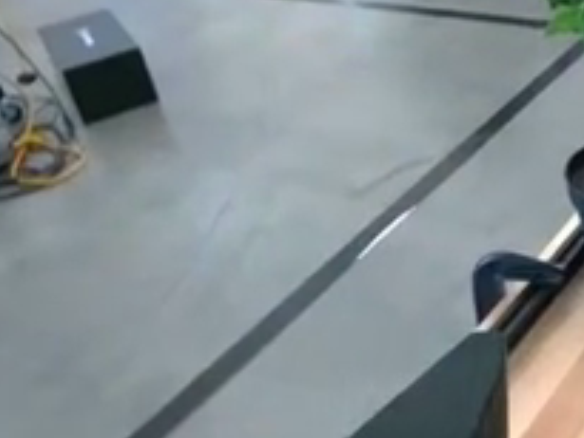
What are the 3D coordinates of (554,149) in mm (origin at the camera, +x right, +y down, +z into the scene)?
(775, -207, 2655)

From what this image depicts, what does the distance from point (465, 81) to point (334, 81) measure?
493 millimetres

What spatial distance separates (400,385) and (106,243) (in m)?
1.127

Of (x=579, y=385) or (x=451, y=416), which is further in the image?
(x=579, y=385)

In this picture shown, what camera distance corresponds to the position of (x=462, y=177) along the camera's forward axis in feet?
8.628

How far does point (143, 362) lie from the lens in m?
2.287

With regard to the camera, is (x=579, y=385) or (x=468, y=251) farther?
(x=468, y=251)

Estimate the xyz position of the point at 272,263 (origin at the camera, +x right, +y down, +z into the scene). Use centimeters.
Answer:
(-3.9, 11.6, 251.5)

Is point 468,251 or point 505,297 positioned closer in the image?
point 505,297

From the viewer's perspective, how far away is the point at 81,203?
9.956ft

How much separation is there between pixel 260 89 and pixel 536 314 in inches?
108.74

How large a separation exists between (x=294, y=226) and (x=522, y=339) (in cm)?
191.0

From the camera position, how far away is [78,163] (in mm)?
3270

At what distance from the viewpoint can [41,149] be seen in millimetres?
3359

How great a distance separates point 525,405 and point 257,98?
2805 mm

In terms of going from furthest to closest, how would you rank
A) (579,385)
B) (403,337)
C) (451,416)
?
(403,337) > (579,385) > (451,416)

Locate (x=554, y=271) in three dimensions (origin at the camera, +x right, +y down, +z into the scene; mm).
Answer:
(226, 46, 774)

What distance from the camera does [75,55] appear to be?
3549mm

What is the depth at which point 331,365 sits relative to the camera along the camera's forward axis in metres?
2.109

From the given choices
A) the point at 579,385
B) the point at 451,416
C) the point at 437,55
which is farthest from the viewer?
the point at 437,55

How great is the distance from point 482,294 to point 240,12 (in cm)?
346.9

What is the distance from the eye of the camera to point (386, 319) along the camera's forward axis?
2186 mm

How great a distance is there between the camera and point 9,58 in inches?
158.30
